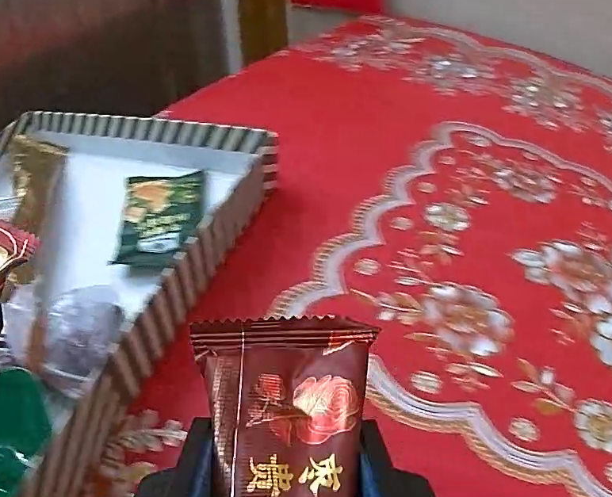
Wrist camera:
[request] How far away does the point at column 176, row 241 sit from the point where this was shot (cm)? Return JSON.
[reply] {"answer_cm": 25.7}
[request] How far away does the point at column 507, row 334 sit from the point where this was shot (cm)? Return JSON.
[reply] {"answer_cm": 22.6}
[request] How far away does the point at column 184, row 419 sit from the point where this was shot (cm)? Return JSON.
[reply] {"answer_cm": 19.3}
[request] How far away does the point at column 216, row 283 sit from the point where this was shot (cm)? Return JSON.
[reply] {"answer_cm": 25.2}
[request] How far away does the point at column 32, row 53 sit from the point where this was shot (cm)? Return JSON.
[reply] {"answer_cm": 46.6}
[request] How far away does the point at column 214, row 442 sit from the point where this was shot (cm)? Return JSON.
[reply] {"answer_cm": 10.3}
